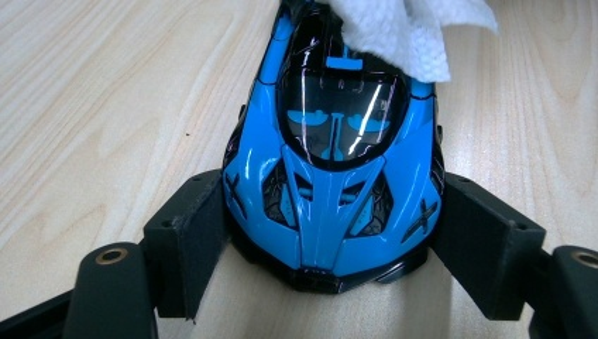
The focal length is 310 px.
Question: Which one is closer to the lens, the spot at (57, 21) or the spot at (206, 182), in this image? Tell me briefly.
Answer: The spot at (206, 182), it seems.

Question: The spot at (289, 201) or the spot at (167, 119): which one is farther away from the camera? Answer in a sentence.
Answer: That's the spot at (167, 119).

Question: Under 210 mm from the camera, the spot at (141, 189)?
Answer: Yes

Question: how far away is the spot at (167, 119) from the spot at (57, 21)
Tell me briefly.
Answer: Estimated: 104 mm.

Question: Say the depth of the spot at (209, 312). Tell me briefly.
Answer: 96 mm.

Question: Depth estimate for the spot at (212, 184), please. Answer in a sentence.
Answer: The depth is 82 mm.

